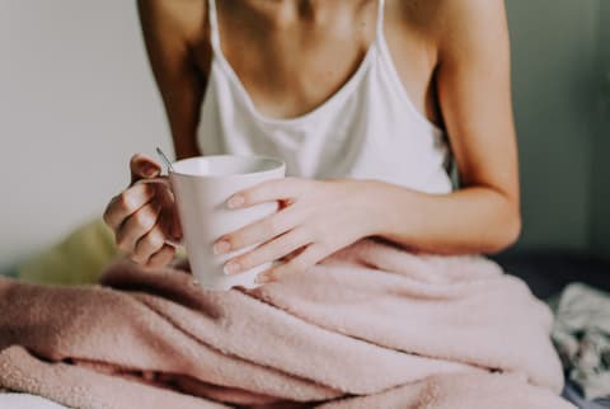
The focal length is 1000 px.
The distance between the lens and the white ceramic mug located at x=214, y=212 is 0.80 meters.
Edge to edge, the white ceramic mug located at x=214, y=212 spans 0.11 meters.
